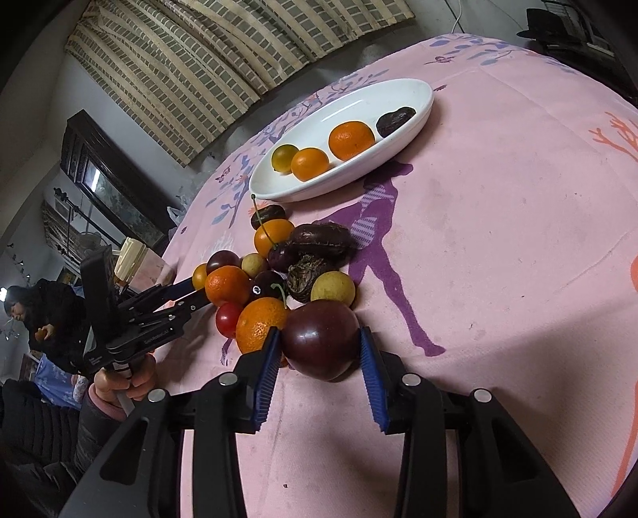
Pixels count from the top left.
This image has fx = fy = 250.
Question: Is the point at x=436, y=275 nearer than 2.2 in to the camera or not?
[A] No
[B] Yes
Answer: A

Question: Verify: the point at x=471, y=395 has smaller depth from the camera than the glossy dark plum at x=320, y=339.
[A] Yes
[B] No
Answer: A

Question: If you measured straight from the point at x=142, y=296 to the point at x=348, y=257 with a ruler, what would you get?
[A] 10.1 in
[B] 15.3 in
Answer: A

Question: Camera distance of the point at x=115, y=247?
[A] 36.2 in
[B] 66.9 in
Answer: B

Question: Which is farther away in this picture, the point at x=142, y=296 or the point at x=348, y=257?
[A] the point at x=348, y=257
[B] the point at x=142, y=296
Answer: B

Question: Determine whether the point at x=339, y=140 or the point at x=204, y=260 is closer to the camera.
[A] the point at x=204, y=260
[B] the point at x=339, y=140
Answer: B

